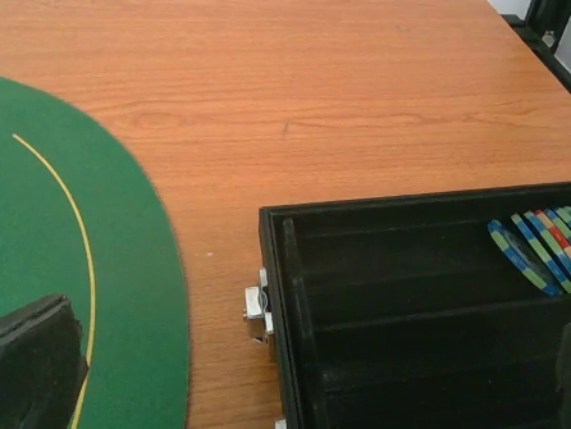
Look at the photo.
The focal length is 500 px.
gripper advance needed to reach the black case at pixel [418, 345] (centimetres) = 6.3
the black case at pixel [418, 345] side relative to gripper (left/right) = right
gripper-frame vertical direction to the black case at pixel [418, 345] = down
